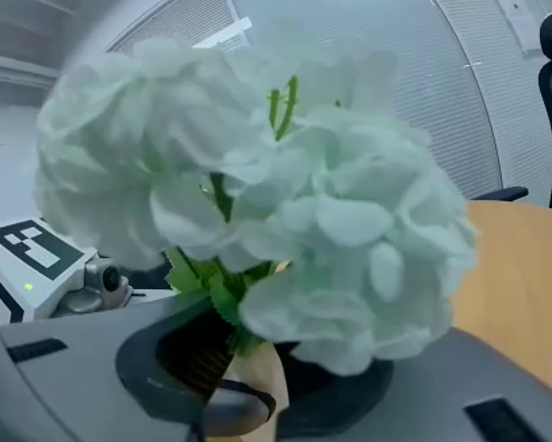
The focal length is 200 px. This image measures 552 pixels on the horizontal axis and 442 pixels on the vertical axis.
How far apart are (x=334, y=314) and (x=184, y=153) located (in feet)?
0.245

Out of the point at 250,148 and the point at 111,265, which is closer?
the point at 250,148

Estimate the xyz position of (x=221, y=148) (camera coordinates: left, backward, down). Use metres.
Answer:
(0.018, -0.061, -0.023)

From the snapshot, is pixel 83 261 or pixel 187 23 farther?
pixel 187 23

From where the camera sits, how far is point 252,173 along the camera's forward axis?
62 millimetres

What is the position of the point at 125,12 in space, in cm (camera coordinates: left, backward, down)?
(115.1, -80.6, -155.5)

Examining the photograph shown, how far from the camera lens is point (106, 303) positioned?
0.118 meters

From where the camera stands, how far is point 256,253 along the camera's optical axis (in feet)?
0.222

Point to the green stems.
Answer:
(214, 289)

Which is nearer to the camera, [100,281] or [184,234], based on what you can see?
[184,234]

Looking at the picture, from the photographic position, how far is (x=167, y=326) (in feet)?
0.216

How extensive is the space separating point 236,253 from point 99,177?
0.059m

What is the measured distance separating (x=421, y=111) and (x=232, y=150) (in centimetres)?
110.7

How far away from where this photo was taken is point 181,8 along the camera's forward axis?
2.535 feet

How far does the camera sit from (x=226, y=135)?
61mm

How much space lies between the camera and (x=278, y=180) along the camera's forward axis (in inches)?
2.48

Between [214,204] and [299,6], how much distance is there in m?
1.262

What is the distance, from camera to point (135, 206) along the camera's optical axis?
0.066 metres
